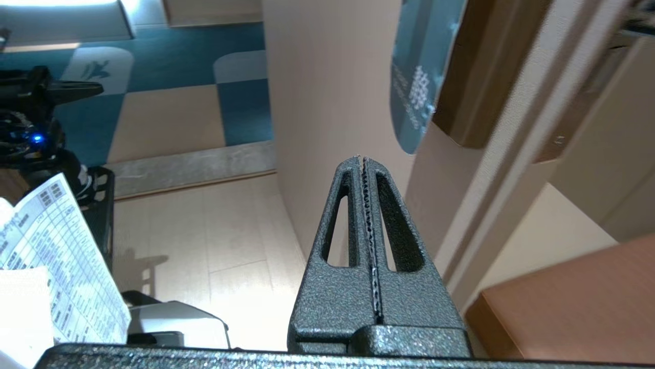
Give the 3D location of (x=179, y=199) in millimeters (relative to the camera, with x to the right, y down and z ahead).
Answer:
(-633, 57, 1414)

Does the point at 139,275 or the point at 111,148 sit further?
the point at 111,148

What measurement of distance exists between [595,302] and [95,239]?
84.9cm

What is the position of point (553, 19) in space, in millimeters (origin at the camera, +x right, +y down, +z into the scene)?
(125, -91, 179)

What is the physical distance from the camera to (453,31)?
0.565 ft

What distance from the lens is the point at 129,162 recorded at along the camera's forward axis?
1561 millimetres

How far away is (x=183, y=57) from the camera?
2.462m

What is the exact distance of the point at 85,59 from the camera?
2.440 meters

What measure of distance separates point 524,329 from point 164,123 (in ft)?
6.196

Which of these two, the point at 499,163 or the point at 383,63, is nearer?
the point at 499,163

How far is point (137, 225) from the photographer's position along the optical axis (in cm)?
131.0

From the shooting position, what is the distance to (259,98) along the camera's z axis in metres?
2.038

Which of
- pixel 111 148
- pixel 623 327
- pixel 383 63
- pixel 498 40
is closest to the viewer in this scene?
pixel 498 40

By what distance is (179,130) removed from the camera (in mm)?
1783

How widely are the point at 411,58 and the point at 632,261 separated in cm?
62.7

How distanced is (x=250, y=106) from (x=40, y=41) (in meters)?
1.924

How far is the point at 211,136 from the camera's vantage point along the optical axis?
174.6 cm

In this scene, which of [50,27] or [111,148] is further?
[50,27]

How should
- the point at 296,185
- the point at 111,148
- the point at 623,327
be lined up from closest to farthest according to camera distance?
the point at 623,327 → the point at 296,185 → the point at 111,148

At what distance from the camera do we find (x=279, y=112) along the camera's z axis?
3.559 feet

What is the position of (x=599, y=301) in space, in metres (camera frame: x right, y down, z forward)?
(0.435, 0.184, 0.521)

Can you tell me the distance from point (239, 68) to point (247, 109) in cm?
57.2

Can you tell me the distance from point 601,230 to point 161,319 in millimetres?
1013
